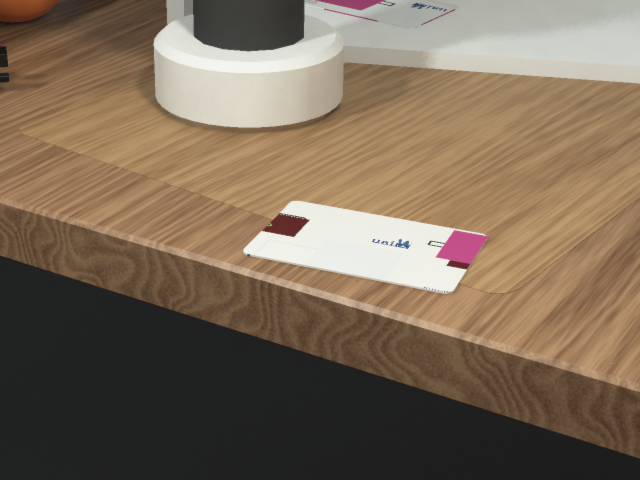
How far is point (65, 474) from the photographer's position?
1.46m

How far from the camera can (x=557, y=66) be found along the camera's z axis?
2.421ft

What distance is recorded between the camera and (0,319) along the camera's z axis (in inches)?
68.88

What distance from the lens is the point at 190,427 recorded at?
154.2 cm

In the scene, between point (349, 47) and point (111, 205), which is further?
point (349, 47)

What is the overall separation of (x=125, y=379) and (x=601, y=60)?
3.282 feet

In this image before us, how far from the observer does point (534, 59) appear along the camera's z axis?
0.74m

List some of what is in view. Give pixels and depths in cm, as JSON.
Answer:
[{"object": "card", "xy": [368, 246], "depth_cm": 55.5}]

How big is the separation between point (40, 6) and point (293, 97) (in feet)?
0.69

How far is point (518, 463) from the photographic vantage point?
149.2 centimetres

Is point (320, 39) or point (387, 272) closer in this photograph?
point (387, 272)

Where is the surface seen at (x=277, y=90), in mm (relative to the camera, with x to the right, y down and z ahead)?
(-20, -70, 653)

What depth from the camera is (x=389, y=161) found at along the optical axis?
635 mm

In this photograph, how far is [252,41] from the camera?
660mm

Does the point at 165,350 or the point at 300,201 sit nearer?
the point at 300,201

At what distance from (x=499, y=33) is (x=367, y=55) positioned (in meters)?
0.08

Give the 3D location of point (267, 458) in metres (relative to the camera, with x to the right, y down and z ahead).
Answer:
(-0.056, 0.233, 1.492)

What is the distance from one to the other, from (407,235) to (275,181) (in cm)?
7.7
